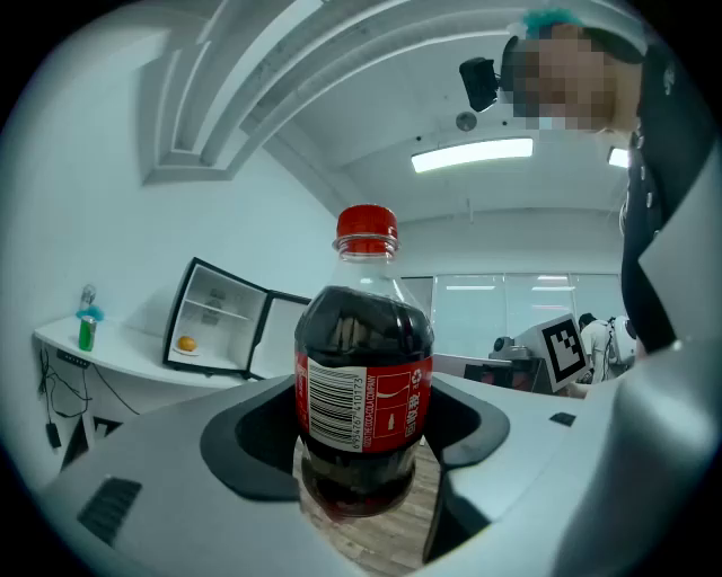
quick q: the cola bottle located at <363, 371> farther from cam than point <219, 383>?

no

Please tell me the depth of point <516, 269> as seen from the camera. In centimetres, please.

Estimated at 196.9 centimetres.

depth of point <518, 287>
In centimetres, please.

About 194.8 centimetres.

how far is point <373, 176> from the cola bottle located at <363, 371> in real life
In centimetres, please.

My estimate is 272.5 centimetres.

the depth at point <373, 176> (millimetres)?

2203 millimetres or so.

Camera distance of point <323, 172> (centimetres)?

Estimated at 190.9 centimetres.

